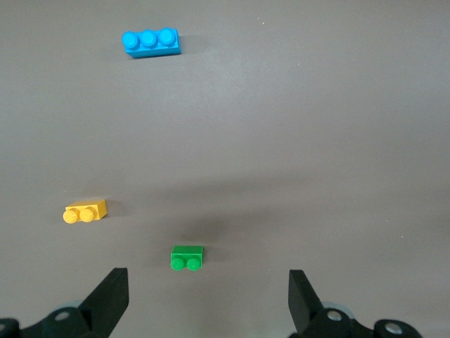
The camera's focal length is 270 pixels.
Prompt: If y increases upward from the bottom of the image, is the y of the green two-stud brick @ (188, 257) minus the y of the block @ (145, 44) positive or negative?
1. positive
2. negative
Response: 2

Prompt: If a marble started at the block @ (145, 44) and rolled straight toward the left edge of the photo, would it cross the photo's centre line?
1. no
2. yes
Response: 1

